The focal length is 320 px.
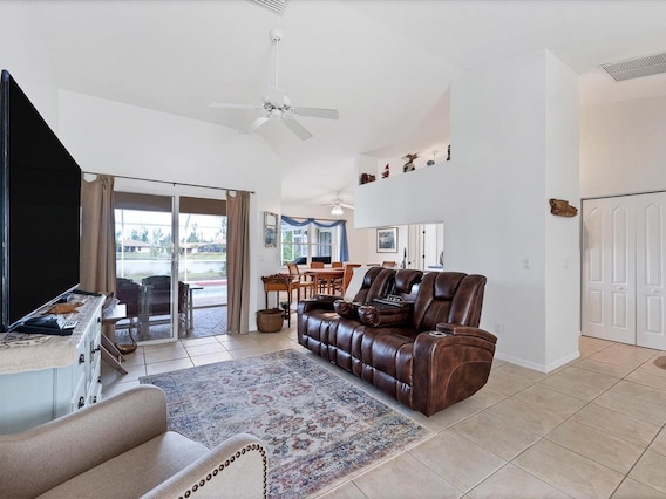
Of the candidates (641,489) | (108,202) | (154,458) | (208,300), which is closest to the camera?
(154,458)

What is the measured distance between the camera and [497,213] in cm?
369

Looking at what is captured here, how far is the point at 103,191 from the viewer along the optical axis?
405 centimetres

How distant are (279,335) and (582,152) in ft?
17.2

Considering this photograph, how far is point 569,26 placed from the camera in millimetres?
2930

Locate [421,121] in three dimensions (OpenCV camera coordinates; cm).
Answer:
(139, -200, 498)

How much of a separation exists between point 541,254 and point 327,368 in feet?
8.33

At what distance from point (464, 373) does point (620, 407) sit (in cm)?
133

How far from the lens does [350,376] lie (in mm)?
3179

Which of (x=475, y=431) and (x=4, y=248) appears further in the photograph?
(x=475, y=431)

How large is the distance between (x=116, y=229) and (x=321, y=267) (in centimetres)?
532

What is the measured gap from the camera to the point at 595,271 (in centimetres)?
451

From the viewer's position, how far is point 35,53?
2.89 m

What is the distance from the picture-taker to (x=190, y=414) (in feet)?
8.28

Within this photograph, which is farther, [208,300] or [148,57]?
[208,300]

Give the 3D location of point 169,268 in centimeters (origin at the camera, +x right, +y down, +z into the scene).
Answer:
(-229, 27, 467)

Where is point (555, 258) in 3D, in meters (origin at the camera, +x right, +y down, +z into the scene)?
(2.41, 0.09, 3.38)

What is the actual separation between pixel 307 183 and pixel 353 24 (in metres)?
4.43

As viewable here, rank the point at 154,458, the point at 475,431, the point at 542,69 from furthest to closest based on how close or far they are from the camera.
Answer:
the point at 542,69
the point at 475,431
the point at 154,458

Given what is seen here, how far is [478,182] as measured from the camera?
389 cm

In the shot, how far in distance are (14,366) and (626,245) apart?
235 inches

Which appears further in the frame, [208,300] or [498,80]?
[208,300]

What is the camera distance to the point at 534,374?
3204 mm
